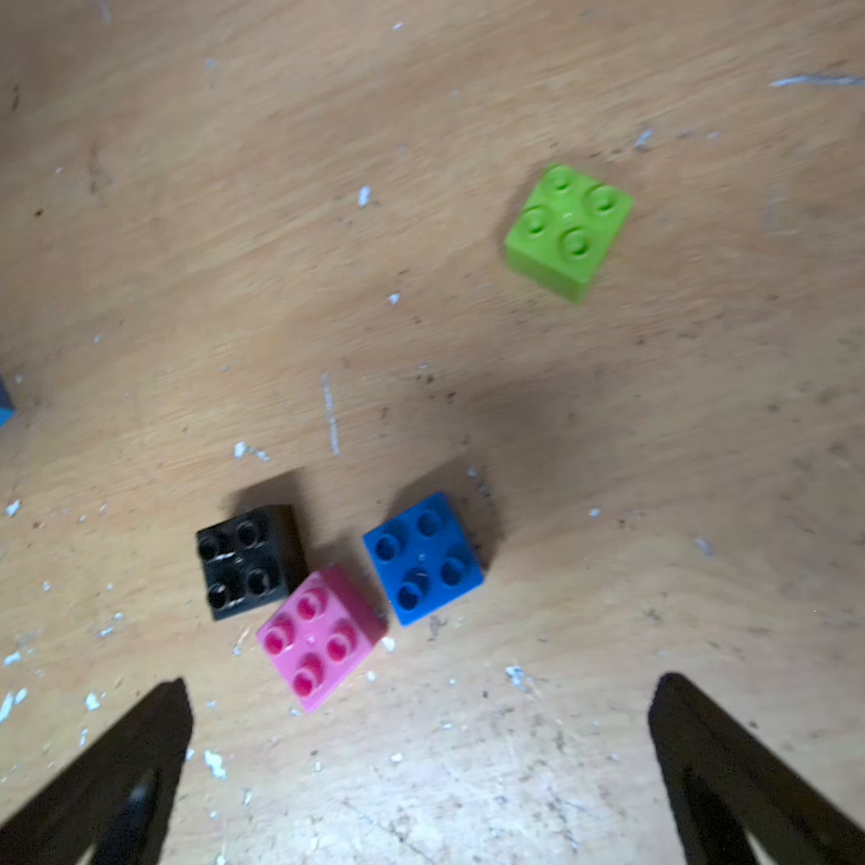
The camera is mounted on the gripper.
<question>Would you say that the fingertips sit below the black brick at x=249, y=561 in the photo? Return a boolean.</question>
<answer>True</answer>
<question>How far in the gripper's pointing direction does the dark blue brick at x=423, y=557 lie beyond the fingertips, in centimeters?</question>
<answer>6.3 centimeters</answer>
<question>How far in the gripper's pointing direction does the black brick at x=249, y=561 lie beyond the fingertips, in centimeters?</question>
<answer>7.3 centimeters</answer>
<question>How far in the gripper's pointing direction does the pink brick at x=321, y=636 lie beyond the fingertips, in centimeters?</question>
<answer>5.5 centimeters</answer>
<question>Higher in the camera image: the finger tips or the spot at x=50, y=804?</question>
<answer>The finger tips</answer>
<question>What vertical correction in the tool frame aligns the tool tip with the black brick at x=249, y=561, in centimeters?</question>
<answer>Down by 3.0 centimeters</answer>
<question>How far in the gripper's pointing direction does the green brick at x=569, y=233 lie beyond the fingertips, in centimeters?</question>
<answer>10.7 centimeters</answer>
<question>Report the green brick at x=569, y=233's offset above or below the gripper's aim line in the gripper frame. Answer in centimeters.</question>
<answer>Up by 7.0 centimeters</answer>
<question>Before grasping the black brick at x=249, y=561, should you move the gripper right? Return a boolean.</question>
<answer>False</answer>
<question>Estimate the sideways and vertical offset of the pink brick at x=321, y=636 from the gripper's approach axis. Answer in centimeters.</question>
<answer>Left by 3.0 centimeters, down by 4.4 centimeters</answer>
